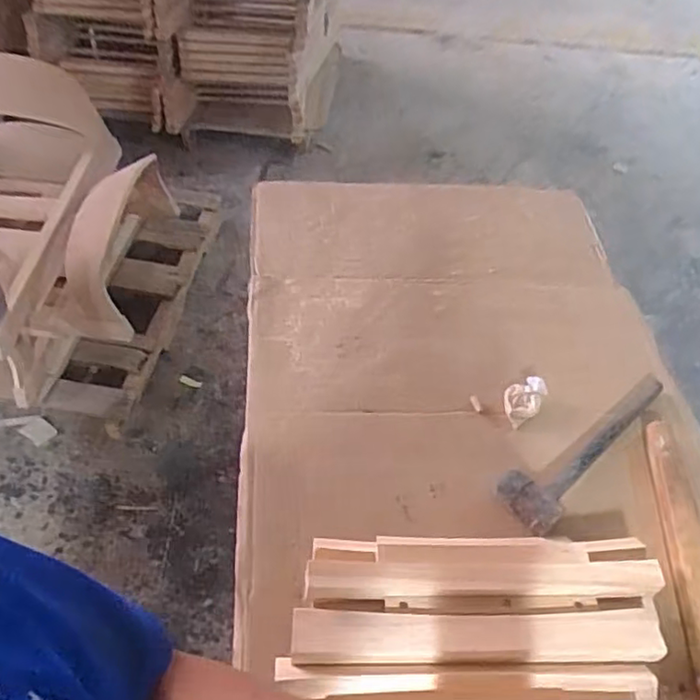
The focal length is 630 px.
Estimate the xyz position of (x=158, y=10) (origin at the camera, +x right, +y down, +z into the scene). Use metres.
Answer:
(-0.646, -1.140, 2.222)

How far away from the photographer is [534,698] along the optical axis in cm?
59.7

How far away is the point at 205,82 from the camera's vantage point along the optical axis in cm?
241.7

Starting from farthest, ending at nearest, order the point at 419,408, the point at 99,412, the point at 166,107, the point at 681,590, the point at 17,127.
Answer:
the point at 166,107, the point at 17,127, the point at 99,412, the point at 419,408, the point at 681,590

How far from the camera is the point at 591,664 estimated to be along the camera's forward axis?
0.62m

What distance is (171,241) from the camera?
6.705ft

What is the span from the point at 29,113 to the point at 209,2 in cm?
79.6

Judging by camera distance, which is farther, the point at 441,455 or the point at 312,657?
the point at 441,455

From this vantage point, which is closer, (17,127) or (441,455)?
(441,455)

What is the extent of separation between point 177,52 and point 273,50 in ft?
1.16

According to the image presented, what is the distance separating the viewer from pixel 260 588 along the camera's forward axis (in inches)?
27.08

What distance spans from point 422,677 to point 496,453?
0.31m

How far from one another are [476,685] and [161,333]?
1534mm

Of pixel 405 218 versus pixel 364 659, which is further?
pixel 405 218

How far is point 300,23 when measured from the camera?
2113 millimetres

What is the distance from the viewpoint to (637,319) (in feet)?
3.34

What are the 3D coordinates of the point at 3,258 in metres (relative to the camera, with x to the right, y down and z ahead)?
(-0.812, -0.213, 1.506)

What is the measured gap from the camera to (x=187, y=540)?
60.13 inches

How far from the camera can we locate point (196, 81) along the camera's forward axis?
2.37 metres

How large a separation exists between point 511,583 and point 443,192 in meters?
0.73

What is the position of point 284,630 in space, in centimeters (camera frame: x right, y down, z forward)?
(-7.1, 30.4, 66.8)

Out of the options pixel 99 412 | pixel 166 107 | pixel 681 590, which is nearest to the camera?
pixel 681 590

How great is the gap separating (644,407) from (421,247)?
431 mm
